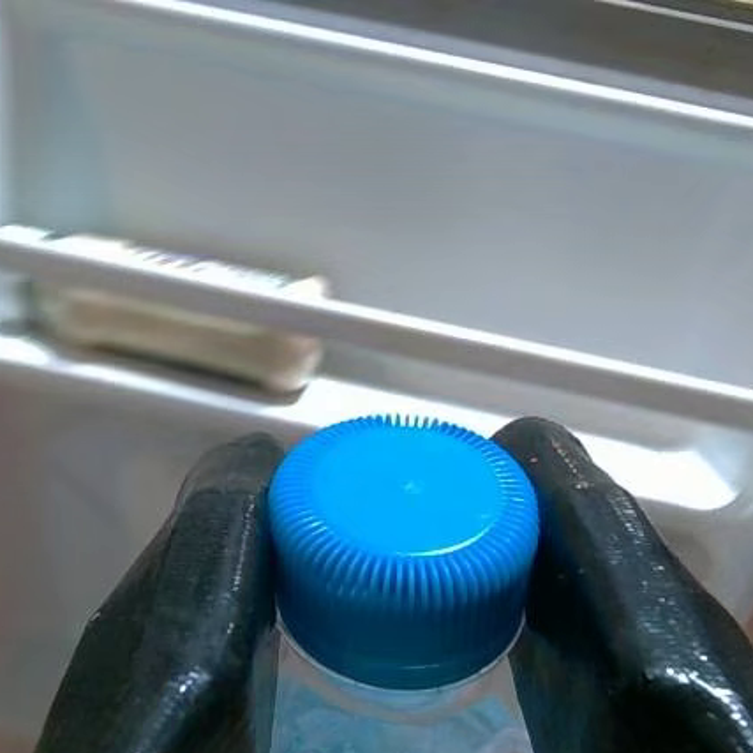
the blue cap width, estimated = 26 millimeters.
